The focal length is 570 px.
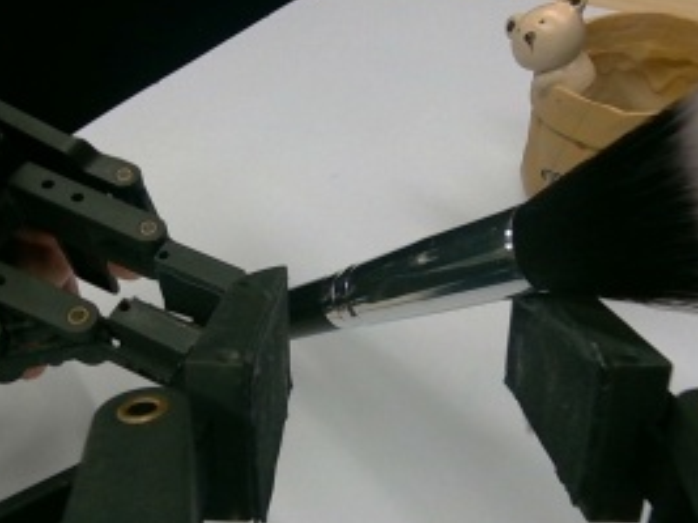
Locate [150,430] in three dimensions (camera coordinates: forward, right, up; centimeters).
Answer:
(6.4, -2.3, -1.9)

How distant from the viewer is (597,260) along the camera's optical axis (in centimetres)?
7.2

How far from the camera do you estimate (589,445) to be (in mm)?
66

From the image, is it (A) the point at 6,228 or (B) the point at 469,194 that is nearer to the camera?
(A) the point at 6,228

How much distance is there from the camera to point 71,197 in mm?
162

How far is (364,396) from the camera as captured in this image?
0.791 ft

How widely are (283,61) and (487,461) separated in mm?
374

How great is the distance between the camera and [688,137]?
6.2cm

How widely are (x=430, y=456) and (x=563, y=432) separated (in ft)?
0.498

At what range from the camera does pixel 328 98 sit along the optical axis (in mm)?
417

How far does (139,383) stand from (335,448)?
0.371ft

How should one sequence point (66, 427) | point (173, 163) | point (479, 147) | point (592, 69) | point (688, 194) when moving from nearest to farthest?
point (688, 194), point (592, 69), point (66, 427), point (479, 147), point (173, 163)

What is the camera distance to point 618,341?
6.8 centimetres

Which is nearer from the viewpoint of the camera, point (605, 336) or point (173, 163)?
point (605, 336)

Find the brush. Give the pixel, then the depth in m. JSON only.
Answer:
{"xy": [529, 262], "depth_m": 0.078}

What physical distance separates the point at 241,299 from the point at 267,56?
1.440 feet

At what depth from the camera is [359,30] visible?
0.479 metres

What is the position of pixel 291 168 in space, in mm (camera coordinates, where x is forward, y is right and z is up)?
(370, -37, 60)
